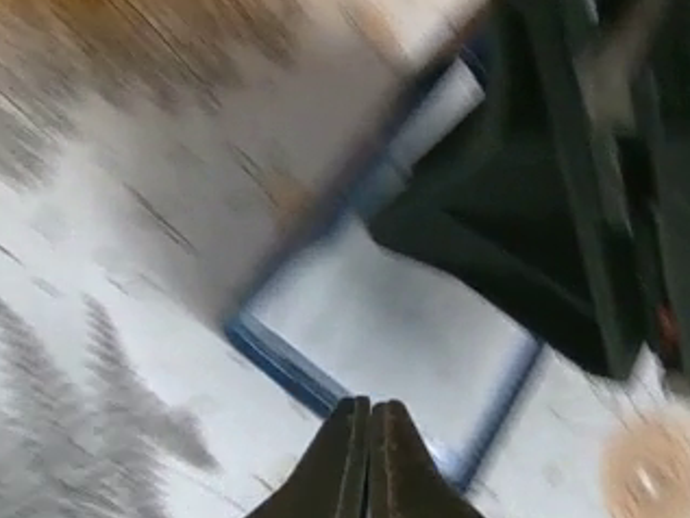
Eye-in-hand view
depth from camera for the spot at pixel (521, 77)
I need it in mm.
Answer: 151 millimetres.
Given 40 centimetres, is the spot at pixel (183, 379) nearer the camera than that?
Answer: Yep.
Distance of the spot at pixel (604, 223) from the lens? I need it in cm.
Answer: 16.0 centimetres.
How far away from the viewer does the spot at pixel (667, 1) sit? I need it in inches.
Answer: 5.0 inches.
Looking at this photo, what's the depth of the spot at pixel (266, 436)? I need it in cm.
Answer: 23.6 centimetres.
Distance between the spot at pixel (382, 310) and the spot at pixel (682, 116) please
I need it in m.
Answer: 0.139 metres.
